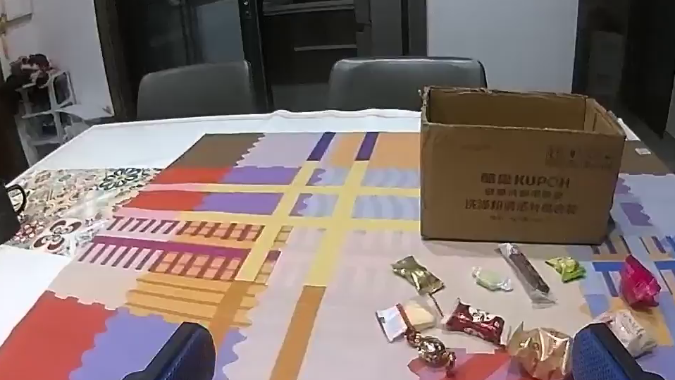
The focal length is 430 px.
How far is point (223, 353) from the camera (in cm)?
37.8
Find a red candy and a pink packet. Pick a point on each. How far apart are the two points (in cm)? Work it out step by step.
Red candy: at (474, 322), depth ~ 38.7 cm
Pink packet: at (640, 281), depth ~ 38.7 cm
Gap across the image ~ 18.0 cm
Depth gap = 38.7 - 38.7 = 0.0 cm
Distance = sqrt(gap across the image**2 + depth gap**2) = sqrt(18.0**2 + 0.0**2) = 18.0 cm
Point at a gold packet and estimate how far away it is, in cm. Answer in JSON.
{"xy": [543, 354], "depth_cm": 33.3}
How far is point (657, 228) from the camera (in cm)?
52.8
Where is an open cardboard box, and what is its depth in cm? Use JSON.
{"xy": [522, 174], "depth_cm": 46.4}
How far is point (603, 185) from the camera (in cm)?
45.7
